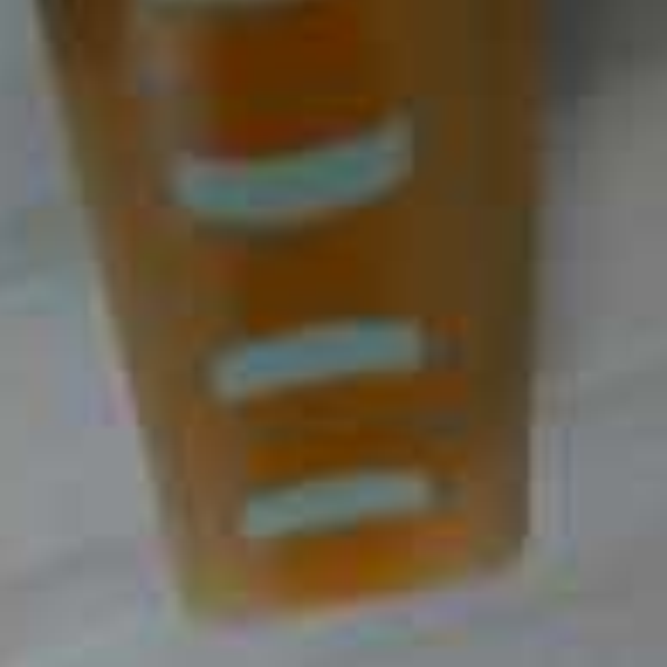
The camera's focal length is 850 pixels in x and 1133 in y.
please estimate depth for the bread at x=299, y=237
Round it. 8 cm
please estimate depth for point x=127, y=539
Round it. 13 cm
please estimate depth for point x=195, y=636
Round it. 14 cm
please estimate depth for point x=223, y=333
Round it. 8 cm
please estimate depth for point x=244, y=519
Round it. 9 cm
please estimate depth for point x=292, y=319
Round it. 8 cm
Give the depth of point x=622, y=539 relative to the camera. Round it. 14 cm
